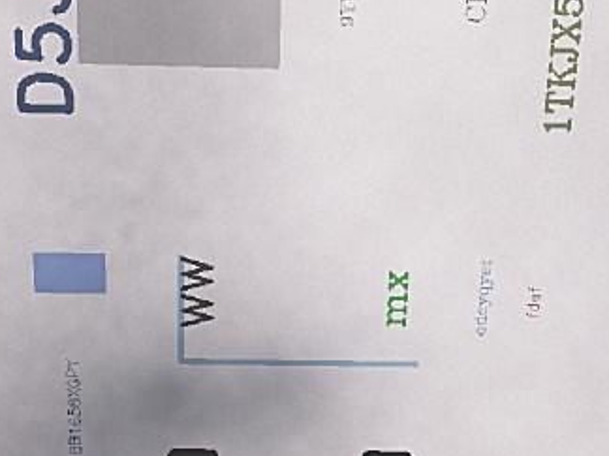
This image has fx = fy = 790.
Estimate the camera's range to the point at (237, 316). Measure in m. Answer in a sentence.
The camera is 0.191 m from the point at (237, 316).
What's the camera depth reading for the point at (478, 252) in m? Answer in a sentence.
That's 0.191 m.
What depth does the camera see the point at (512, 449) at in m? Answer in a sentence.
That's 0.202 m.
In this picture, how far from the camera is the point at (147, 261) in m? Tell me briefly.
Close to 0.186 m.
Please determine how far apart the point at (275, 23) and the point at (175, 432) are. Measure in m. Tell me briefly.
Straight line: 0.101 m.
